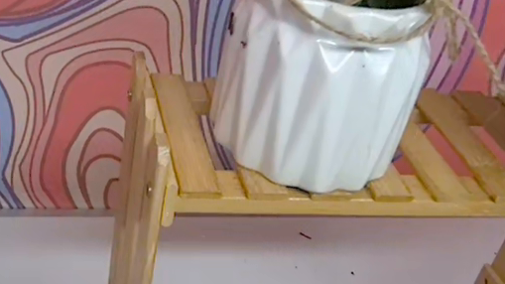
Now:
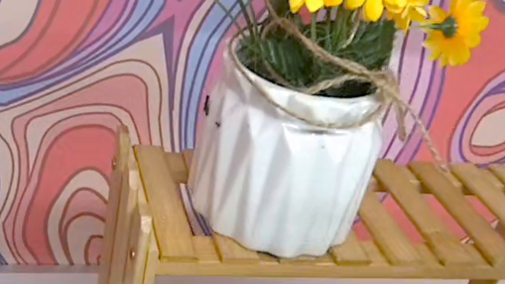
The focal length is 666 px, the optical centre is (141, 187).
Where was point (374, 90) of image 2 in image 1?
[424, 0]
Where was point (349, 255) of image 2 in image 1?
[389, 190]
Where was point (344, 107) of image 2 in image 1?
[389, 19]
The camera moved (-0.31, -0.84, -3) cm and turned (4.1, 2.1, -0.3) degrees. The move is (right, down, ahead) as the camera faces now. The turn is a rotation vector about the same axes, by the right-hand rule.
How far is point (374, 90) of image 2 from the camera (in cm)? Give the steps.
Match in image 1: (424, 0)
Lens distortion: small, but non-square pixels can throw off triangulation
Depth by eye ≈ 30.7 cm
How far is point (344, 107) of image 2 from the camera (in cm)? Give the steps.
Match in image 1: (389, 19)
Lens distortion: small, but non-square pixels can throw off triangulation
Depth by eye ≈ 29.8 cm
